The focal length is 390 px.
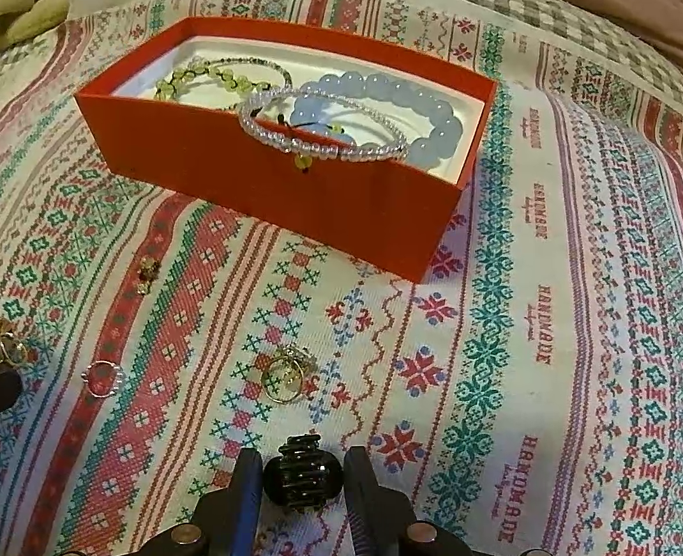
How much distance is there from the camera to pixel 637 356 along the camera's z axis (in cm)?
14.3

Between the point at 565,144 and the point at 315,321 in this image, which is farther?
the point at 565,144

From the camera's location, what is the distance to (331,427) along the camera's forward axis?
128 mm

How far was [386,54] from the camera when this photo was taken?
0.17 meters

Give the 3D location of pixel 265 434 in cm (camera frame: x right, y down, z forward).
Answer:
(-2.6, 5.3, 12.5)

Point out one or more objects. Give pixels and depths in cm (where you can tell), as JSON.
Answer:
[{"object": "patterned bedspread", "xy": [622, 357], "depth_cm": 14.2}, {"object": "green bead bracelet", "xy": [207, 76]}, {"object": "small beaded ring", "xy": [103, 378]}, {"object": "clear bead bracelet", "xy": [322, 133]}, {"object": "earrings", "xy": [147, 274], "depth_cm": 15.1}, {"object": "gold ring", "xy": [284, 379]}]

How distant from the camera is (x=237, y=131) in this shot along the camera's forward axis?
5.20 inches

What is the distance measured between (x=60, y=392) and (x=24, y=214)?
0.12 metres

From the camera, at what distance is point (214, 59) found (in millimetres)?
188

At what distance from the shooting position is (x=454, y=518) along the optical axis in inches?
4.42

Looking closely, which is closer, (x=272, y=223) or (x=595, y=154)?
(x=272, y=223)

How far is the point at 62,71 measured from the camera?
30.2 centimetres

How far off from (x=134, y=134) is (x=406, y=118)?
119 mm

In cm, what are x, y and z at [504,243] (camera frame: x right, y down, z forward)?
(7.7, -1.9, 17.5)

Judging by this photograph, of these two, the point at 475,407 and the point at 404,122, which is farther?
the point at 404,122

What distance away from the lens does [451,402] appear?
5.21 inches

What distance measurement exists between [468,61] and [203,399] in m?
0.31

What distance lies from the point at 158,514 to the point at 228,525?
58mm
